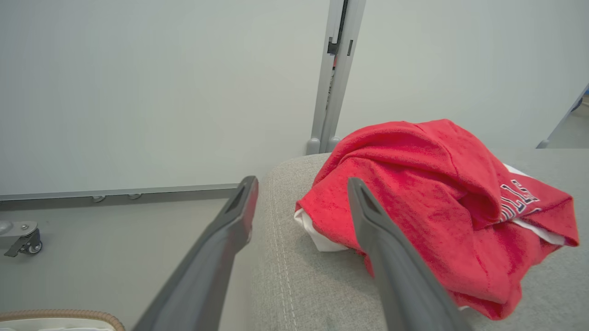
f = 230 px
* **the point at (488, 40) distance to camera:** 58.7cm
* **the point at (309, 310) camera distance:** 19.6cm
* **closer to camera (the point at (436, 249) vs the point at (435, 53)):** the point at (436, 249)
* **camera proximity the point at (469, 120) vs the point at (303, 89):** the point at (303, 89)
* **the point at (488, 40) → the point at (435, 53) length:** 16.1cm
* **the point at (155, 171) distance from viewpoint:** 62.7cm
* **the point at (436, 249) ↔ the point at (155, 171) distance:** 68.1cm
